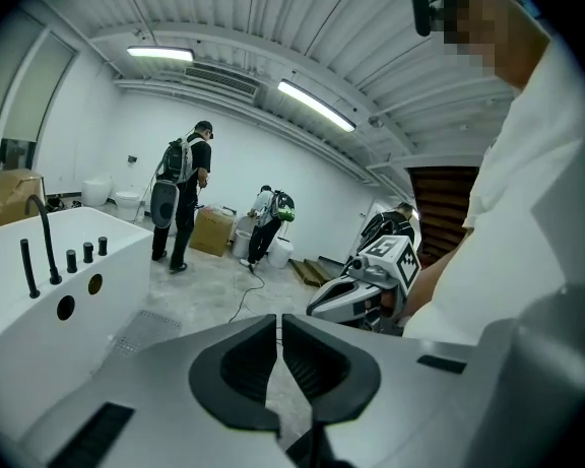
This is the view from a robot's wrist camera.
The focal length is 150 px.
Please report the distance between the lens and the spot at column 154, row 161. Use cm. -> 215.1
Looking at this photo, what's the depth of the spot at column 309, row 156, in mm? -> 3072
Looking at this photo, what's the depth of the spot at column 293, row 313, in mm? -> 1660
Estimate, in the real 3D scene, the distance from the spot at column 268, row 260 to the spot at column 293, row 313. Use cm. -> 139.0
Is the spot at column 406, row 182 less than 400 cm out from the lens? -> Yes.
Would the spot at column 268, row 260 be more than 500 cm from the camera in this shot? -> No.
